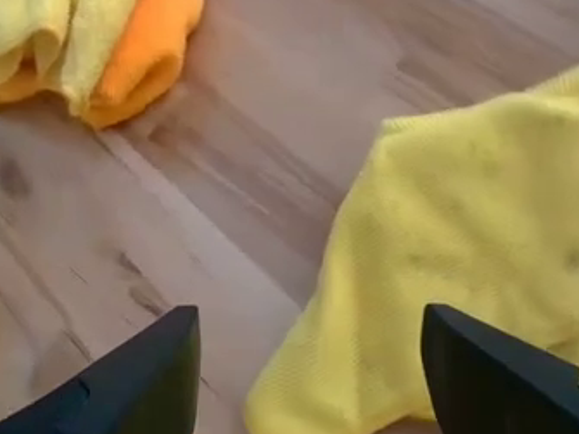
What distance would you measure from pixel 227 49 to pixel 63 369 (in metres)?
0.20

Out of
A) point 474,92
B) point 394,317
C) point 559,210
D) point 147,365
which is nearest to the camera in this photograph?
point 147,365

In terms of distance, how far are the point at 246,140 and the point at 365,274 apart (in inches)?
4.21

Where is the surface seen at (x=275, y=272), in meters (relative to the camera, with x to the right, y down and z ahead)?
(-0.007, 0.026, 0.268)

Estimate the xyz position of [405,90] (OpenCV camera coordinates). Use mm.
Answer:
(56, -61, 278)

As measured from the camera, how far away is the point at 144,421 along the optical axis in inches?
2.70

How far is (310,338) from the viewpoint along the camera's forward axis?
0.763 ft

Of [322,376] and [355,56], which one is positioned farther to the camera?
[355,56]

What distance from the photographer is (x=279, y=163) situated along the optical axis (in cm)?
28.6

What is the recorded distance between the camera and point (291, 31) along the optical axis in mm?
309

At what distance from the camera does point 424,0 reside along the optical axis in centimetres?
29.0

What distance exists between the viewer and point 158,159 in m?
0.31

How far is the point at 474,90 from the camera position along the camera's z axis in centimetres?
26.7

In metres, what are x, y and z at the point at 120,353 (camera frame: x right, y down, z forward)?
(-0.025, 0.020, 0.080)

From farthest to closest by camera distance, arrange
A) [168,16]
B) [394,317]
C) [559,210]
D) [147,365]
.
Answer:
1. [168,16]
2. [394,317]
3. [559,210]
4. [147,365]

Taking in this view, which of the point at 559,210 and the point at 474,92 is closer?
the point at 559,210

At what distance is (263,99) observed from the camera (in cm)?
30.0

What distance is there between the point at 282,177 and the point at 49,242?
14.1 cm

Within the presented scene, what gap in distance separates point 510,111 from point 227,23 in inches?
7.06

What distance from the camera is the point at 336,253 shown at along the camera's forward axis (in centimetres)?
23.1

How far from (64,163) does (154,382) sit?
0.29 meters

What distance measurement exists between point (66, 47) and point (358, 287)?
0.19 m

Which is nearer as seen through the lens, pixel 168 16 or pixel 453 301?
pixel 453 301
